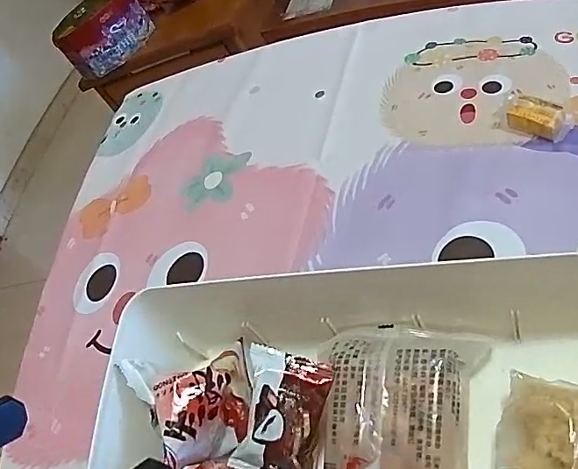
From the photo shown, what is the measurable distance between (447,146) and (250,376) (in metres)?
0.244

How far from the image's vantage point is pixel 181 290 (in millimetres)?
341

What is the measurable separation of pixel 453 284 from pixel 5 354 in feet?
5.950

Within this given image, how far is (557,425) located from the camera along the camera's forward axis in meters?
0.232

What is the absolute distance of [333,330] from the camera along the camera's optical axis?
0.343 metres

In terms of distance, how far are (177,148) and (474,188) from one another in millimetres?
337

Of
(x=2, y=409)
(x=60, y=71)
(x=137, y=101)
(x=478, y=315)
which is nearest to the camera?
(x=2, y=409)

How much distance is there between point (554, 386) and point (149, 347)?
26.3cm

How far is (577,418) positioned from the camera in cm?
22.7

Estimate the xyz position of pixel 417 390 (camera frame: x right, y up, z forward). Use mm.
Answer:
(68, -83, 272)

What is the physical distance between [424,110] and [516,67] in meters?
0.097

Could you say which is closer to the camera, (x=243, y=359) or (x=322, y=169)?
(x=243, y=359)

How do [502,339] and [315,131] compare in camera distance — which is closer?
[502,339]

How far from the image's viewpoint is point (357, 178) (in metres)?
0.443

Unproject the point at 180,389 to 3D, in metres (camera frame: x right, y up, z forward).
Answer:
(-0.068, -0.090, 0.309)

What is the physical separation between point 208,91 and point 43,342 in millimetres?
338

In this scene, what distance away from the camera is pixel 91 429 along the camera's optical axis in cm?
42.7

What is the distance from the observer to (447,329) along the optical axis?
312 mm

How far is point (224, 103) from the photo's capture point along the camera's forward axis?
598 mm

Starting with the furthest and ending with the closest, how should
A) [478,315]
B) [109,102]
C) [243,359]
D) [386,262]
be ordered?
1. [109,102]
2. [386,262]
3. [243,359]
4. [478,315]

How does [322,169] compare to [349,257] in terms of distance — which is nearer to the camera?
[349,257]

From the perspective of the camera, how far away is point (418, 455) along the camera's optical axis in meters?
0.255

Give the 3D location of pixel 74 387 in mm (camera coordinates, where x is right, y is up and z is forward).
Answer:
(-206, -132, 463)
